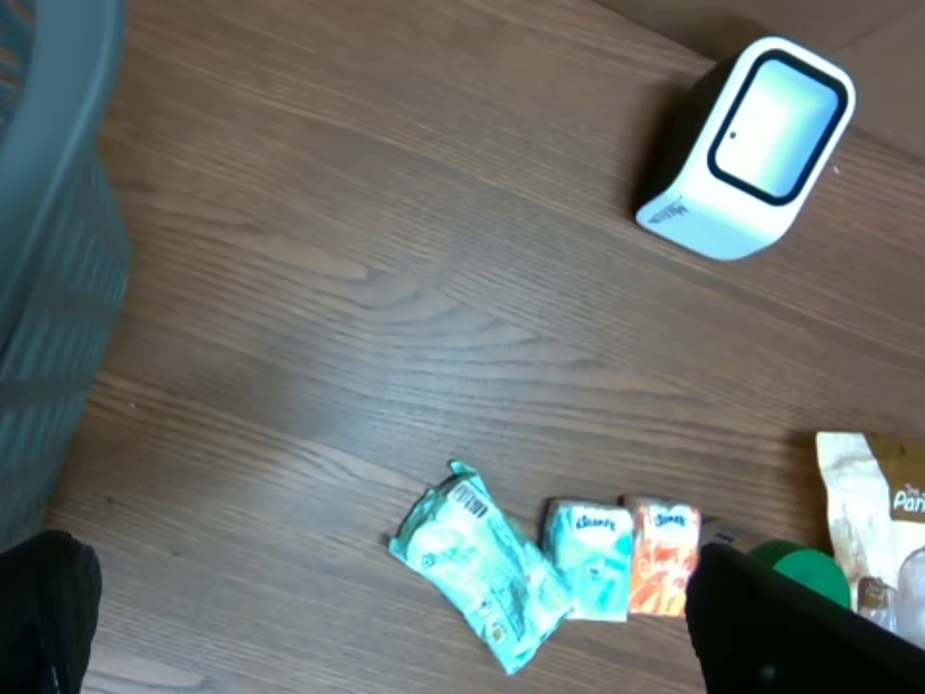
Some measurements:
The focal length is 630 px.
<question>In the direction the gripper is pointing, how far off is the teal packet @ [459, 542] (m)?</question>
<answer>about 0.240m</answer>
<question>In the direction the gripper is pointing, how far off is the snack bag @ [588, 529] (m)?</question>
<answer>about 0.254m</answer>
<question>In the direction the gripper is pointing, how far off is the barcode (m)?</question>
<answer>about 0.257m</answer>
